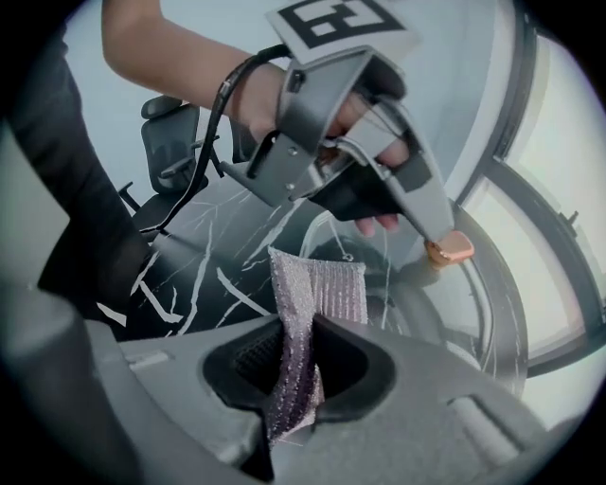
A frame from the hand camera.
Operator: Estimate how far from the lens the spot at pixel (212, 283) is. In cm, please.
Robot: Approximately 13.9 centimeters.
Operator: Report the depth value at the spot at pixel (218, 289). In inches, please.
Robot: About 5.3 inches.
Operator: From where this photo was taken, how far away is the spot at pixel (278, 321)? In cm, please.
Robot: Roughly 7.2 centimeters from the viewpoint.
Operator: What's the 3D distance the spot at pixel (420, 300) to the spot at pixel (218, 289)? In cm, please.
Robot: Estimated: 23.2 centimeters.
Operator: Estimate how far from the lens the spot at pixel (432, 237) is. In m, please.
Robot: The depth is 0.103 meters.
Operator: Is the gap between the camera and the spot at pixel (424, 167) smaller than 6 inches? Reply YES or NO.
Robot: YES
